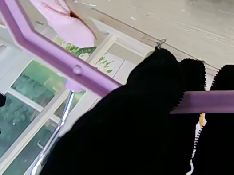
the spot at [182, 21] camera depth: 234 mm
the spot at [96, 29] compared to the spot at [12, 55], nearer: the spot at [96, 29]
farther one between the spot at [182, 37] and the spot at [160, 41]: the spot at [160, 41]
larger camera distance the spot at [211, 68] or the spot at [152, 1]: the spot at [211, 68]
